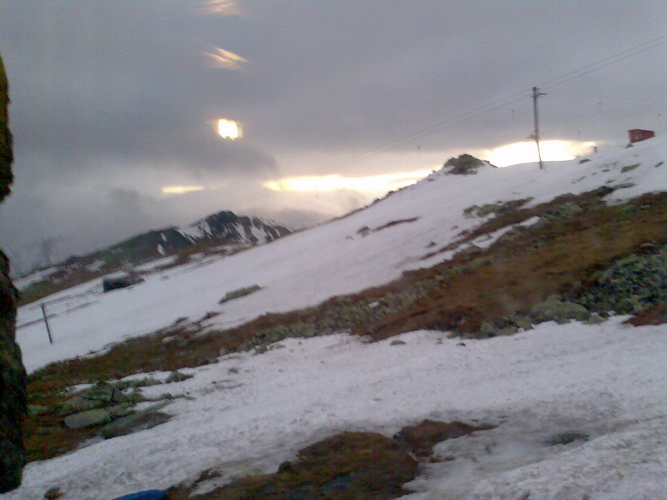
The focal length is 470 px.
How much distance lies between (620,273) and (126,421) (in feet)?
60.5

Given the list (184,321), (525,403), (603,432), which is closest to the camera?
(603,432)

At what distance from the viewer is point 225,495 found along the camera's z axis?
7.96 metres

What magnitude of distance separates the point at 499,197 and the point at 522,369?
114 ft

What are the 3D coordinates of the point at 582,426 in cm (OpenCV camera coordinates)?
(443, 314, 827)

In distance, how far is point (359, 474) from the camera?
799cm

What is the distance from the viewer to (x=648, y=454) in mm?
6109

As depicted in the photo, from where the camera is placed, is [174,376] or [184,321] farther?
[184,321]

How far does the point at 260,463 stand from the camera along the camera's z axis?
368 inches

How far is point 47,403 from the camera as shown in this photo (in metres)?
19.5

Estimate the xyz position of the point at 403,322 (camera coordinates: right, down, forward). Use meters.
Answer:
(3.36, 3.48, 22.31)

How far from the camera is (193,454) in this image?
1041 centimetres

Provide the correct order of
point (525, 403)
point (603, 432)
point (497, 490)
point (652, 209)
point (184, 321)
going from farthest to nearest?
1. point (184, 321)
2. point (652, 209)
3. point (525, 403)
4. point (603, 432)
5. point (497, 490)

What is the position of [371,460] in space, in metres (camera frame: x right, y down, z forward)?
(0.69, 3.82, 8.45)

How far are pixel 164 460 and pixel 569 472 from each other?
8192mm

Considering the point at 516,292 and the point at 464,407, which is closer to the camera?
the point at 464,407

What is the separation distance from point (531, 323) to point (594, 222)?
1379 centimetres

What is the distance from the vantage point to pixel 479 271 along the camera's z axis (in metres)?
26.2

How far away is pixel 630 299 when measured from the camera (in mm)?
16062

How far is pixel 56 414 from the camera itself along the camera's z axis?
1636cm

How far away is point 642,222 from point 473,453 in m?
20.8

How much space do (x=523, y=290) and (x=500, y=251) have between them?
8318mm

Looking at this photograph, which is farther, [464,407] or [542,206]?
[542,206]
